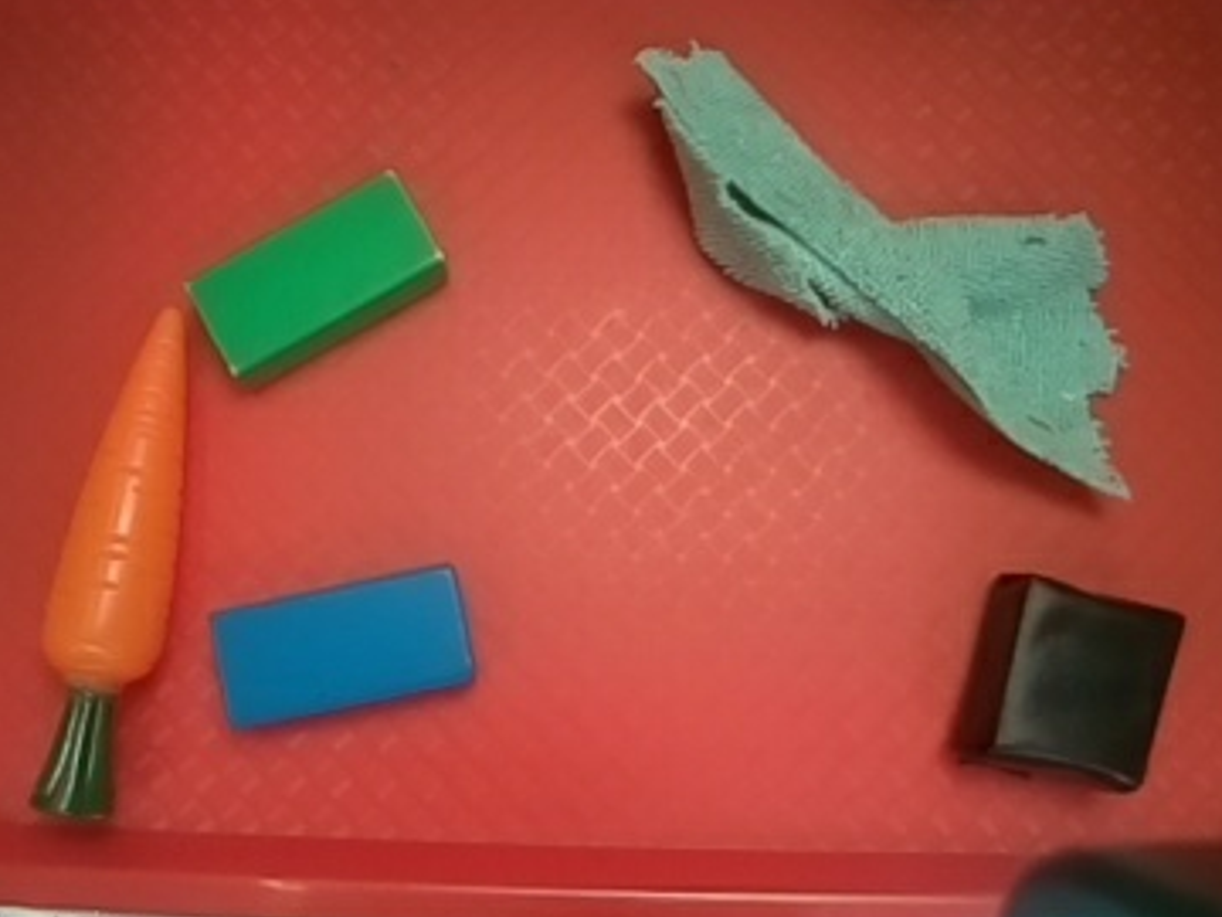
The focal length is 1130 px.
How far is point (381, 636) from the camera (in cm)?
26.3
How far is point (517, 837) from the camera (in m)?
0.268
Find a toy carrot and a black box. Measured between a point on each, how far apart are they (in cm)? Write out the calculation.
Toy carrot: pixel (113, 555), depth ≈ 25.8 cm
Black box: pixel (1070, 677), depth ≈ 25.9 cm
Difference in the image plane ≈ 22.5 cm
Depth difference = 25.9 − 25.8 = 0.1 cm
Total distance = √(difference in the image plane² + depth difference²) = √(22.5² + 0.1²) = 22.5 cm
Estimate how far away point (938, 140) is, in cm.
28.2
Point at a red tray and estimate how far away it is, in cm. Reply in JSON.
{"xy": [605, 860], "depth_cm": 26.3}
